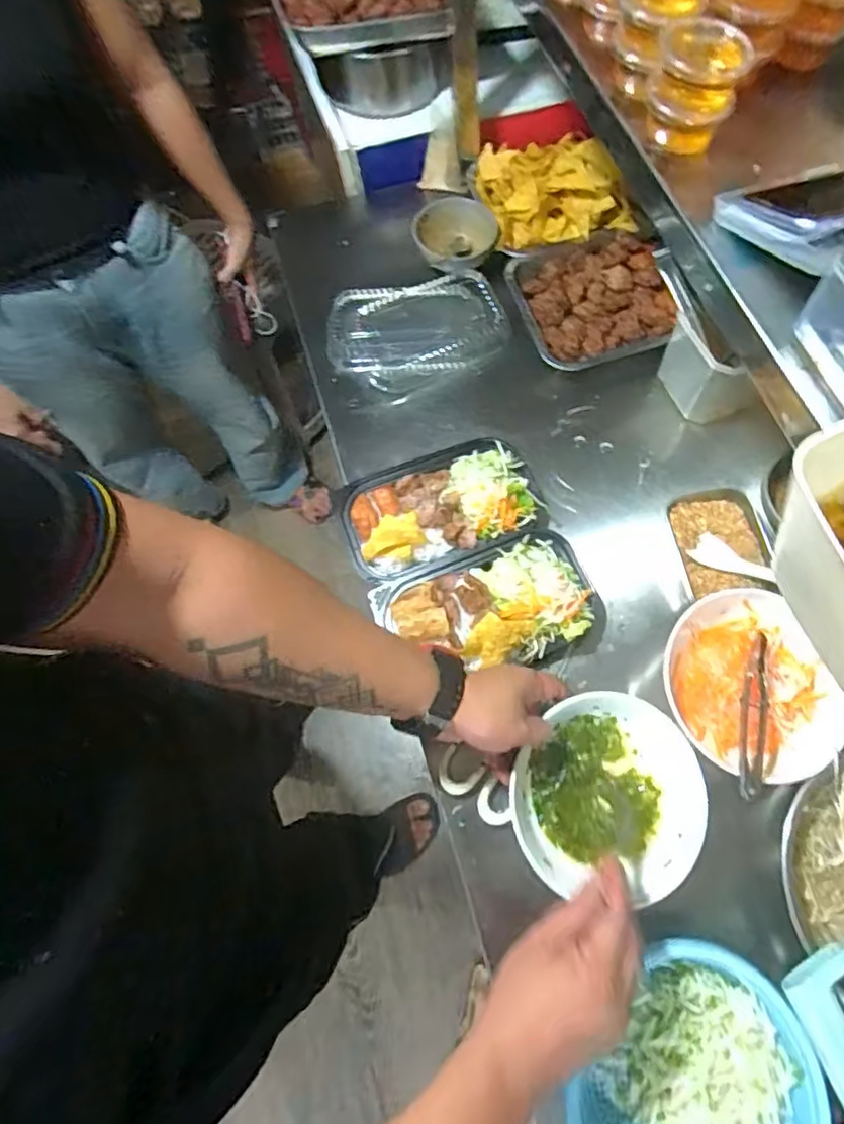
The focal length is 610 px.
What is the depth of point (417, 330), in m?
0.779
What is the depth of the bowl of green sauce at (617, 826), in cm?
57.0
